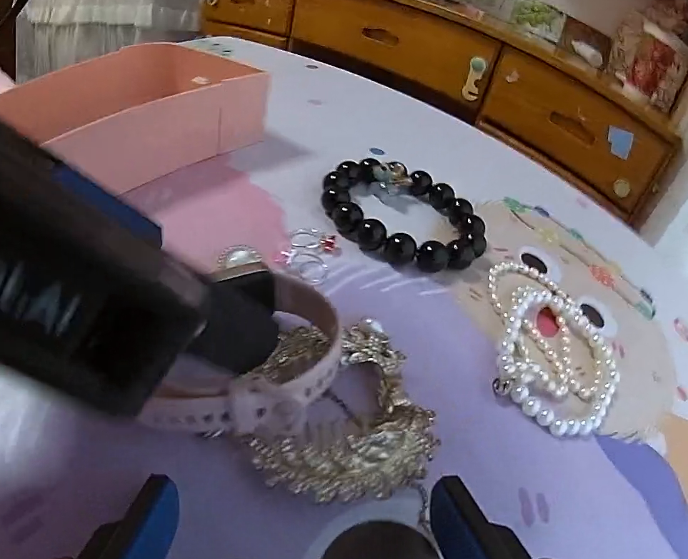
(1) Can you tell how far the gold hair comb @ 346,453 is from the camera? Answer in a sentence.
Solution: The scene depth at the gold hair comb @ 346,453 is 12.1 cm.
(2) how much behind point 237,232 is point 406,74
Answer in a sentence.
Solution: With point 237,232 set to zero depth, point 406,74 sits at 63.0 cm.
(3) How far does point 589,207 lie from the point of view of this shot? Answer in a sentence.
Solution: The distance between the lens and point 589,207 is 33.3 cm.
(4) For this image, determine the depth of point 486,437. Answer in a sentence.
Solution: The scene depth at point 486,437 is 15.1 cm.
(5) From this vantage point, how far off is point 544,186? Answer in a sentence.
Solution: The camera sees point 544,186 at a depth of 33.2 cm.
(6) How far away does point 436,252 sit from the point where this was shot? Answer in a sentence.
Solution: Measured from the camera, point 436,252 is 20.4 cm away.
